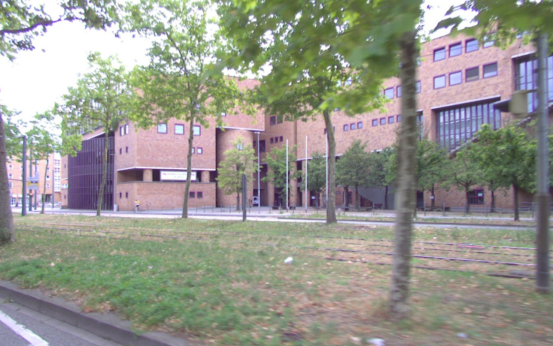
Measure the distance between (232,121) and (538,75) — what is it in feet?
183

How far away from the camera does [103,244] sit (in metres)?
9.86

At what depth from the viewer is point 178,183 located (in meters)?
63.2

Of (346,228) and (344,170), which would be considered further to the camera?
(344,170)

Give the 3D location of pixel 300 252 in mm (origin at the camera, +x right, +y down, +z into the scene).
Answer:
(593, 1962, 9497)

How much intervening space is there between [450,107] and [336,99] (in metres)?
47.8

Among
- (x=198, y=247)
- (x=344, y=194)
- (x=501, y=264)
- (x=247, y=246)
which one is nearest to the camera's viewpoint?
(x=501, y=264)

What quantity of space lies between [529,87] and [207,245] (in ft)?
27.2

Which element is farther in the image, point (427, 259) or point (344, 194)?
point (344, 194)

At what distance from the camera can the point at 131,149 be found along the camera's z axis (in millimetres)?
52850

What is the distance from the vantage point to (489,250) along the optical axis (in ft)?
31.6

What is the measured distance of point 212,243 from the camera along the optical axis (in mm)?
11430

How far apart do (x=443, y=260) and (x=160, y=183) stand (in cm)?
4992

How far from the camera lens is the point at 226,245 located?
35.3 ft

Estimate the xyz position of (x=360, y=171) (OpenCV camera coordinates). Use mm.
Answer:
(8779, -83, 40211)

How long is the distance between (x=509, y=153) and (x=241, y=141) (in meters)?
41.9

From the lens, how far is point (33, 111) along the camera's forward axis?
34.8 metres

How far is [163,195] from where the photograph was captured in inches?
2115

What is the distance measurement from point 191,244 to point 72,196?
205 ft

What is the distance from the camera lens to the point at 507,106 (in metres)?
5.37

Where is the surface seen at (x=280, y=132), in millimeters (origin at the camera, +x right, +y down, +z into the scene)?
(680, -6970, 66577)

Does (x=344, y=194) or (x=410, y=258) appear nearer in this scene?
(x=410, y=258)

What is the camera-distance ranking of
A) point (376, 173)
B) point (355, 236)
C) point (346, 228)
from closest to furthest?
point (355, 236), point (346, 228), point (376, 173)
